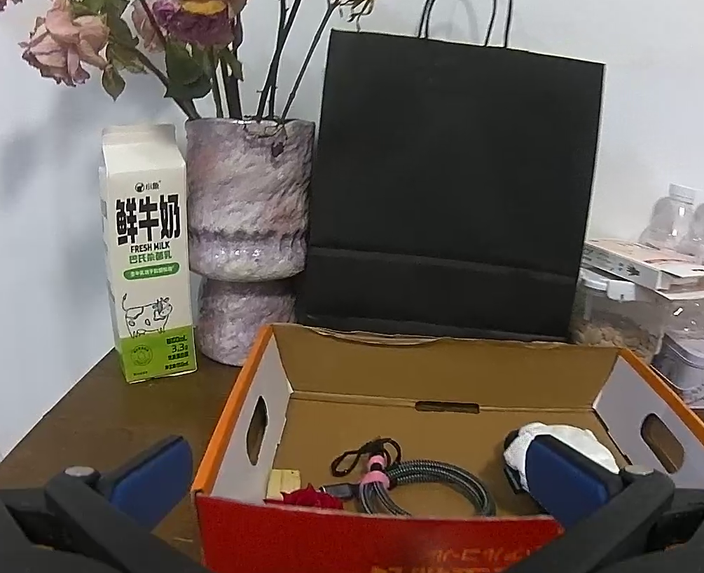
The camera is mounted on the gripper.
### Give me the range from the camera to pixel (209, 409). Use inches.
17 in

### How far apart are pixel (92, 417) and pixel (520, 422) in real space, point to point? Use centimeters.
37 cm

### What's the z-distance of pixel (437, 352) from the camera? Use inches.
17 in

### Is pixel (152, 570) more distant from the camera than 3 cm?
yes

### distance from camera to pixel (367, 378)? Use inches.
18 in

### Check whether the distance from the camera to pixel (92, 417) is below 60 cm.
yes

